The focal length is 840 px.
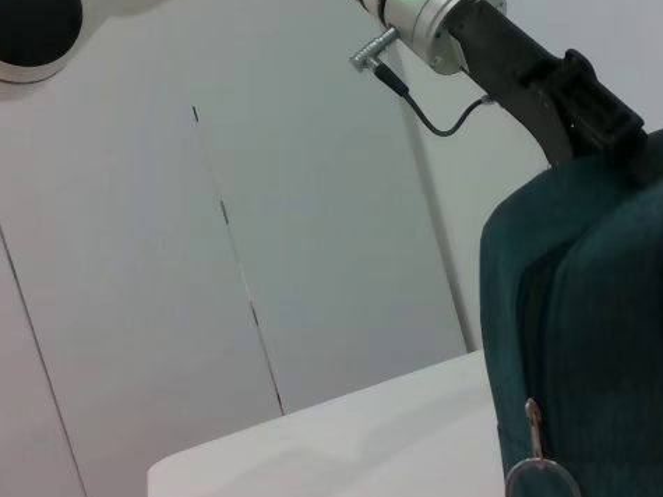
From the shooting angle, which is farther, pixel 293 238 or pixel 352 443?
pixel 293 238

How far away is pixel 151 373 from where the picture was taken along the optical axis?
1410mm

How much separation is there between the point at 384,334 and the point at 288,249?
0.717ft

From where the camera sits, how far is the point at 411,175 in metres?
1.408

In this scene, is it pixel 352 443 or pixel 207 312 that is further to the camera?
pixel 207 312

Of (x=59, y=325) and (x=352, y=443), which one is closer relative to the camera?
(x=352, y=443)

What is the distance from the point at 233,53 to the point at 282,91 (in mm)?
98

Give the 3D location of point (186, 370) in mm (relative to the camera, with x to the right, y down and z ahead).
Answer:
(-237, 200, 1415)

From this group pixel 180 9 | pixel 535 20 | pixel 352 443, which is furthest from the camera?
pixel 180 9

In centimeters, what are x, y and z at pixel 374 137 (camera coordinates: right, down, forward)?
(7.2, -18.5, 139.8)

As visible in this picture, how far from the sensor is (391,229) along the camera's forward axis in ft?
4.645

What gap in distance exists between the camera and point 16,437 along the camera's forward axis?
140.6cm

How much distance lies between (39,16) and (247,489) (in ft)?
1.196

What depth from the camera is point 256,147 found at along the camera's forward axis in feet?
4.562

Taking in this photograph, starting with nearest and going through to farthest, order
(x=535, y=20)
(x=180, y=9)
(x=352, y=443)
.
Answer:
1. (x=352, y=443)
2. (x=535, y=20)
3. (x=180, y=9)

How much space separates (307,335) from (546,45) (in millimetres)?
684

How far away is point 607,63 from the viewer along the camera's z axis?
2.717 ft

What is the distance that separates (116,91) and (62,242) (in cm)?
25.7

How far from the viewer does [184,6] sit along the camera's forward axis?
4.483 ft

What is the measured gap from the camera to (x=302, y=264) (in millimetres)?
1412

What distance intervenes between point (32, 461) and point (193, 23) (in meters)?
0.751

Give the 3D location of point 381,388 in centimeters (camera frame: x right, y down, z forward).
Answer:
(4.7, 13.1, 79.2)

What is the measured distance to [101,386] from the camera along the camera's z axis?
1.406m
